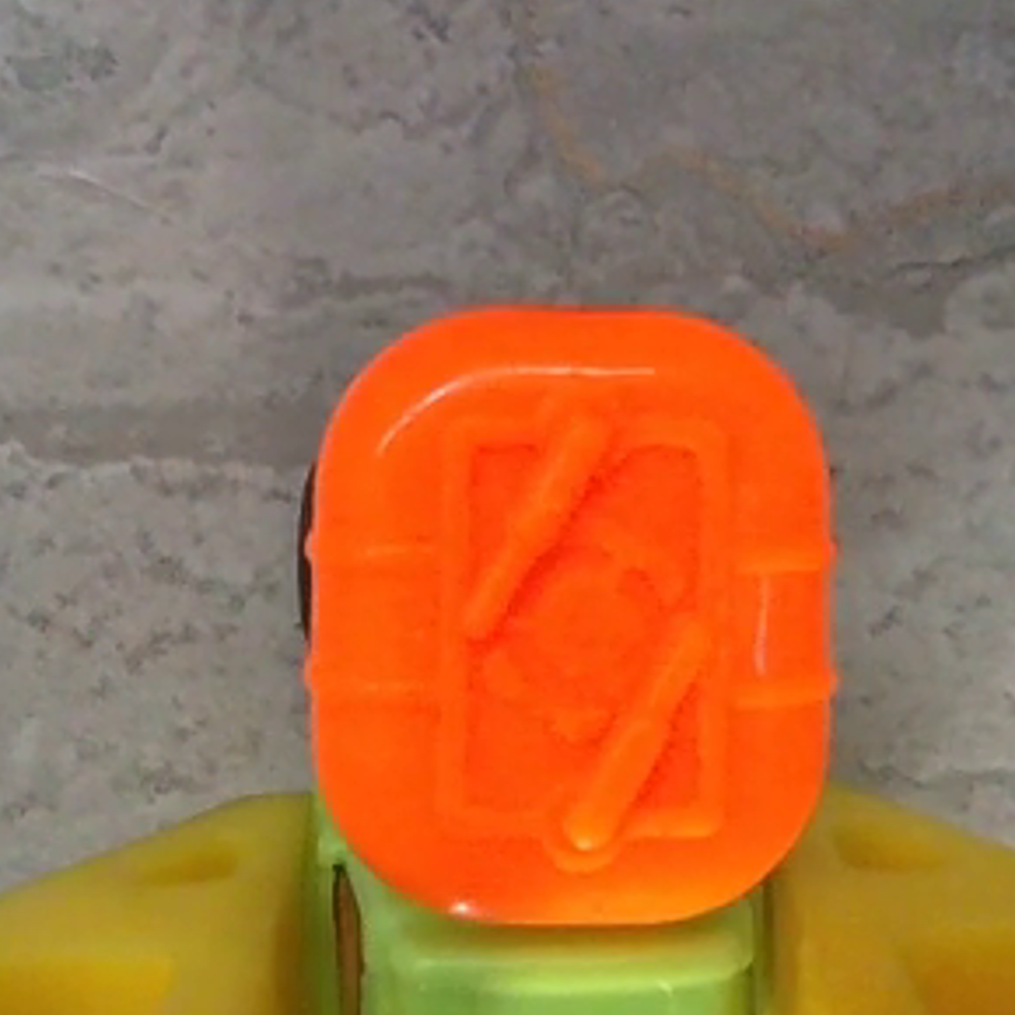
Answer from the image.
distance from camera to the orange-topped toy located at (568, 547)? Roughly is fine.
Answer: 6 cm.
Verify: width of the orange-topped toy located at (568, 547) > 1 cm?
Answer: Yes.
